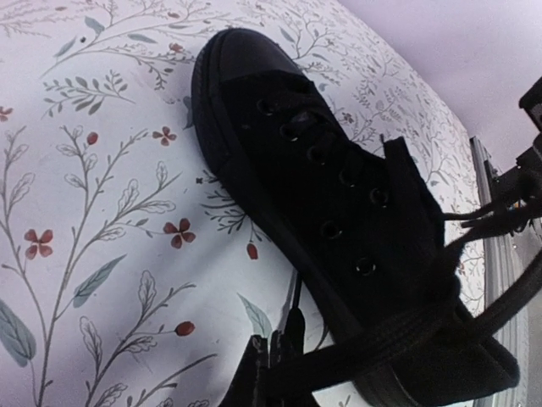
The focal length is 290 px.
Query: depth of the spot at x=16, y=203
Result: 89 millimetres or so.
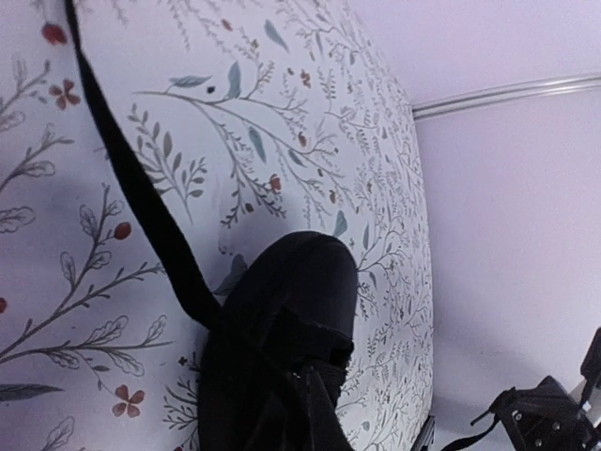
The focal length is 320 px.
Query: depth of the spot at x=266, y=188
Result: 184 millimetres or so.
